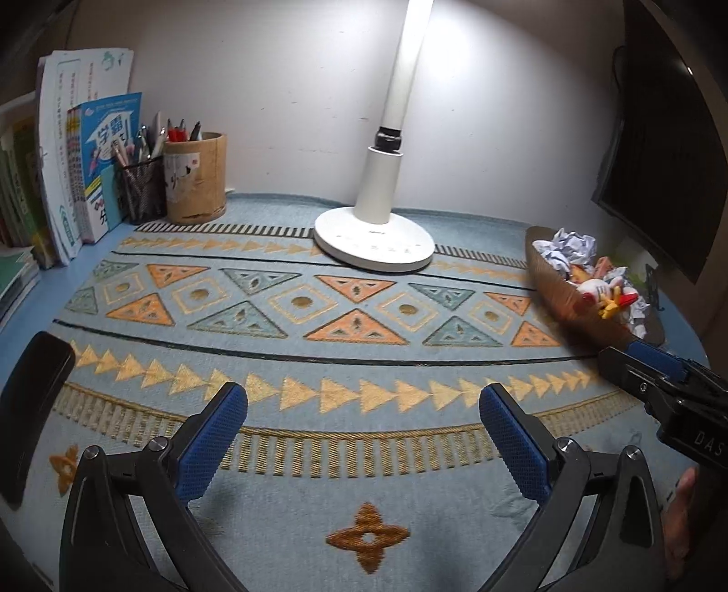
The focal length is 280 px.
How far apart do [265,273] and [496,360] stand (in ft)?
0.79

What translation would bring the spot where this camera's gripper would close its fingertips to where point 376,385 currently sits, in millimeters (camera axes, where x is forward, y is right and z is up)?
(65, 11, -24)

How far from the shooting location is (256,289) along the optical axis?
0.829 ft

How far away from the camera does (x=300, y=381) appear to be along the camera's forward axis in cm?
18.7

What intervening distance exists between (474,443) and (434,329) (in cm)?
11.5

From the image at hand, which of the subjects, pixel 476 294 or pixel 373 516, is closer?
pixel 373 516

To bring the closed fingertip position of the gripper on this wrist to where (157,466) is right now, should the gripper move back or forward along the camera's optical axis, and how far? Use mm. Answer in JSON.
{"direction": "back", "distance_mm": 80}

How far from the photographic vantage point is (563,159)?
0.38 meters

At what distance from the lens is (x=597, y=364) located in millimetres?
252

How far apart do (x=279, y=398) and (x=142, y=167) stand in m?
0.39

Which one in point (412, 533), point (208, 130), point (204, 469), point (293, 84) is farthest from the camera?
point (208, 130)

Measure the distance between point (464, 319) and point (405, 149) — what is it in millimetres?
277

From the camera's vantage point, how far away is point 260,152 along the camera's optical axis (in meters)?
0.36

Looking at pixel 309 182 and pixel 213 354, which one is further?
pixel 309 182

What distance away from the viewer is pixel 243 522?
106 mm

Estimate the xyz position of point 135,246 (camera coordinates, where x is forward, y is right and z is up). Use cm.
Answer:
(27.3, -29.6, 7.6)

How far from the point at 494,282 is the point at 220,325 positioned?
32.9 cm

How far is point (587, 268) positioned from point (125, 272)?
563 millimetres

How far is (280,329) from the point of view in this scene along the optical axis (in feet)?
0.73

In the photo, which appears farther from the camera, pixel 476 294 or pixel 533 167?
pixel 533 167

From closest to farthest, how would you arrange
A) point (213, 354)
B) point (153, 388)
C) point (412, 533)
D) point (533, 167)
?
point (412, 533) → point (153, 388) → point (213, 354) → point (533, 167)

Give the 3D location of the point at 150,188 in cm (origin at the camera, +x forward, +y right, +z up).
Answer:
(30.4, -31.4, 17.3)

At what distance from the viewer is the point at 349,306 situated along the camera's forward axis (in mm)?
257

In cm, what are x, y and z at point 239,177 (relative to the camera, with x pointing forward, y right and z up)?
(38.4, -19.4, 20.1)

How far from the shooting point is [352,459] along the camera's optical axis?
5.90 inches

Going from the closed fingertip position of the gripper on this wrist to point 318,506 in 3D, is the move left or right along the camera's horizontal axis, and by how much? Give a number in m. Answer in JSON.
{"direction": "left", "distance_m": 0.023}

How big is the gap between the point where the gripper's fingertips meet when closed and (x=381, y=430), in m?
0.06
